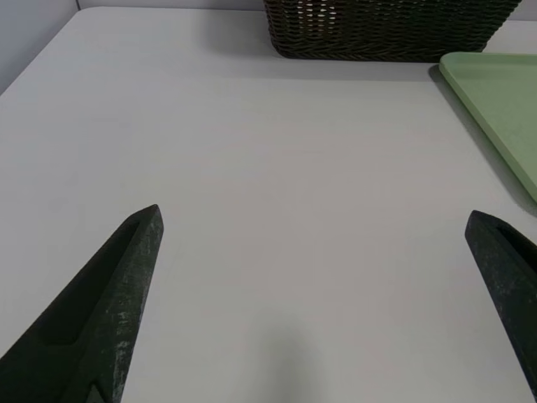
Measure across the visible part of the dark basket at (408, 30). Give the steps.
True span ≈ 23.8 cm
Edge pixels: (269, 30), (495, 30)
Span in pixels = 495 - 269 = 226 px
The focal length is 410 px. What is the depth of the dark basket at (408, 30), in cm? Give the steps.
Depth = focal length · true span / span in pixels = 410 · 23.8 / 226 = 43.2 cm
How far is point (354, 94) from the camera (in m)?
0.398
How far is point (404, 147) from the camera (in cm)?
33.4
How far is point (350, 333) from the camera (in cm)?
21.0
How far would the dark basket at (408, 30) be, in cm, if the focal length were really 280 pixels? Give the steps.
Depth = focal length · true span / span in pixels = 280 · 23.8 / 226 = 29.5 cm
